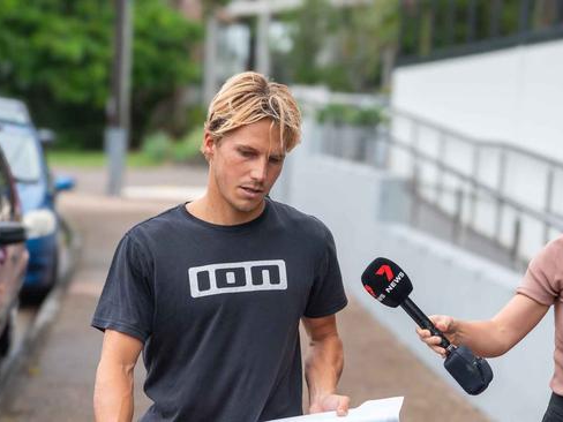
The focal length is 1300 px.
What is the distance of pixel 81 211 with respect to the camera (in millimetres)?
22257

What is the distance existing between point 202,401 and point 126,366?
0.69 feet

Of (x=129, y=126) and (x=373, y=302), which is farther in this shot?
(x=129, y=126)

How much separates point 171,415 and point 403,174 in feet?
31.2

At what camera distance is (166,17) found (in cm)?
4586

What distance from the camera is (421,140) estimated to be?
1558 cm

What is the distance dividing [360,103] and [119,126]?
710cm

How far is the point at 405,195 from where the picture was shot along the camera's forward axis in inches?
474

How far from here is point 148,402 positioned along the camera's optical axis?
26.3 feet

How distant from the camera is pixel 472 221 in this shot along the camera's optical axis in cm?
1000

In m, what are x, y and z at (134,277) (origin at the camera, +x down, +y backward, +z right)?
(0.17, -3.23, -0.37)

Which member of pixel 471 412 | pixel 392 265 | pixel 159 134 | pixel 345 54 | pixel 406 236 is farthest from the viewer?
pixel 345 54

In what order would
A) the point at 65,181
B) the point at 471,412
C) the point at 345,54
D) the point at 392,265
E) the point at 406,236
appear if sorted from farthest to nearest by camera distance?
the point at 345,54 > the point at 65,181 > the point at 406,236 > the point at 471,412 > the point at 392,265

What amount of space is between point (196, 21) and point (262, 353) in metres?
46.3

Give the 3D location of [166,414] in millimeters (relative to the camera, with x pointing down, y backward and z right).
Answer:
(517, -3299, -292)

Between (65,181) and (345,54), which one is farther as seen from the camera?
(345,54)

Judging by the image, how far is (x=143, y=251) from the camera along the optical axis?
127 inches

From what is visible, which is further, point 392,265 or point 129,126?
point 129,126

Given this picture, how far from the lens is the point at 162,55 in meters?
46.0

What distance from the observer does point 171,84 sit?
4764 cm

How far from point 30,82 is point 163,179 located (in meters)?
14.4

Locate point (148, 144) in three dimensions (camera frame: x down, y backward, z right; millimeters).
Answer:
(-2065, -40419, -4146)

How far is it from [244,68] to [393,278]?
56.6m
